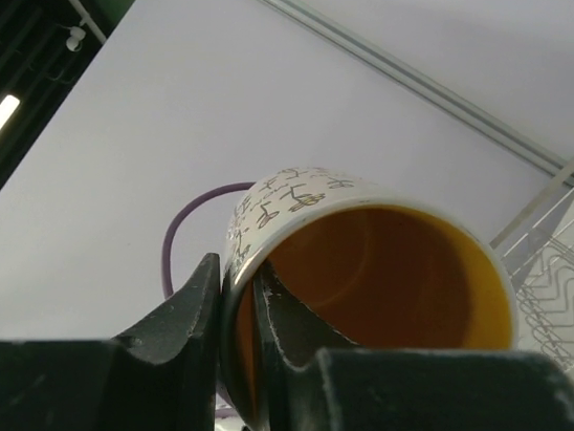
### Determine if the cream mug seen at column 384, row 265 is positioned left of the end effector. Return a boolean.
false

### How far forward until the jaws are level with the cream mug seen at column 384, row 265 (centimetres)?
1.5 centimetres

